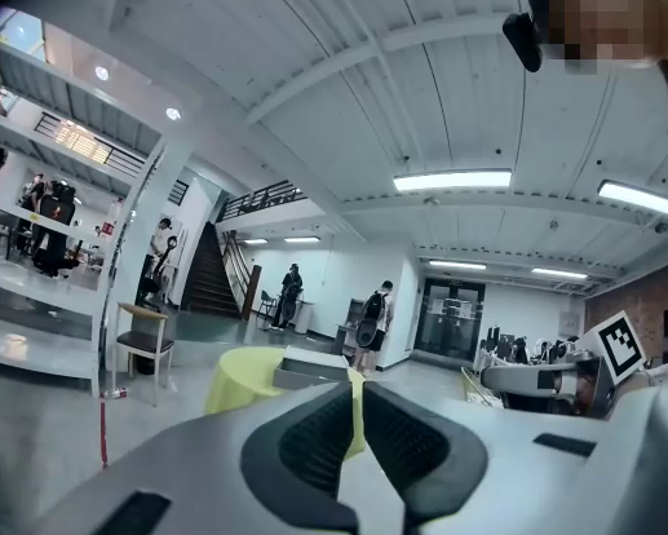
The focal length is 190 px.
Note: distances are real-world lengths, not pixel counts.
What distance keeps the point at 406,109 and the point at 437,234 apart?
2.785m

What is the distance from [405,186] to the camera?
6.665ft

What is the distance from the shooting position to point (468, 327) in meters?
4.331

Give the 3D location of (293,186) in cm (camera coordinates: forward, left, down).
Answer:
(504.9, 107.5, -214.2)

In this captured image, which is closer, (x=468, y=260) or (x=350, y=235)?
(x=468, y=260)

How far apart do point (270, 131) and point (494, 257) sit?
469.0 cm

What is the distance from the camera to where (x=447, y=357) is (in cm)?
439.0

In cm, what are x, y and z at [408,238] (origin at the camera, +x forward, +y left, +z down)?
(404.8, -161.4, -65.6)

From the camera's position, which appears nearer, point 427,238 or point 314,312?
point 427,238

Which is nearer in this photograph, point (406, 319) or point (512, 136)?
point (512, 136)

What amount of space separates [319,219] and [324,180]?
104.7cm

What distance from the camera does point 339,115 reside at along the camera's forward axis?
1.827 metres

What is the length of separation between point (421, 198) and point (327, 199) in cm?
152.1

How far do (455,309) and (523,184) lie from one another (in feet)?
12.768

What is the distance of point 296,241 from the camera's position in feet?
16.934

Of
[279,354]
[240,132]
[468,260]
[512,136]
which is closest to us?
[279,354]

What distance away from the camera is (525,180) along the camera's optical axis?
161.0cm

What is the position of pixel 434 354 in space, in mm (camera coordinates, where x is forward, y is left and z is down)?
(4601, -2754, 2386)

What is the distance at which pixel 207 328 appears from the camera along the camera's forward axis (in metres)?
2.561

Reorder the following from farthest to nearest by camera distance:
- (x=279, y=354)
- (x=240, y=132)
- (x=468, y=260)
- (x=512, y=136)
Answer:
(x=468, y=260) > (x=240, y=132) > (x=512, y=136) > (x=279, y=354)

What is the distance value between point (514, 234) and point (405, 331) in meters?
3.152

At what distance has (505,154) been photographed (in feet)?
4.827

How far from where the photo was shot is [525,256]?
3060 millimetres
